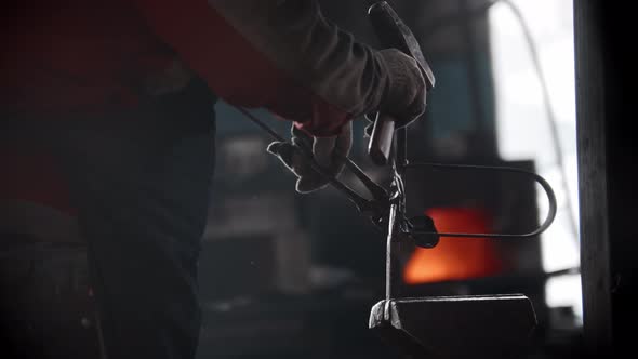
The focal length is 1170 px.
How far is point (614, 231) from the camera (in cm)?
151.5
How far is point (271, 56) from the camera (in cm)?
147.6
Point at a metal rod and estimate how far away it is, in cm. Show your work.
Position in the image: (499, 170)
Opposite edges: (404, 168), (556, 211)
Size in the image = √((556 − 404)² + (211 − 168)²) = 158 px
Physical size ≈ 22.4 cm
Depth = focal length × physical size / size in the image = 1170 × 22.4 / 158 = 165.9 cm
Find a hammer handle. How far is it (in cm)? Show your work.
Position in the image: (382, 140)
Opposite edges: (377, 164), (385, 115)
Size in the image = √((385 − 377)² + (164 − 115)²) = 50 px
Physical size ≈ 6.8 cm
Depth = focal length × physical size / size in the image = 1170 × 6.8 / 50 = 159.1 cm
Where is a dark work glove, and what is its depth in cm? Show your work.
Position in the image: (401, 89)
Opposite edges: (398, 128), (403, 53)
Size in the image = √((403 − 398)² + (128 − 53)²) = 75 px
Physical size ≈ 10.5 cm
Depth = focal length × physical size / size in the image = 1170 × 10.5 / 75 = 163.8 cm
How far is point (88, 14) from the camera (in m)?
1.490
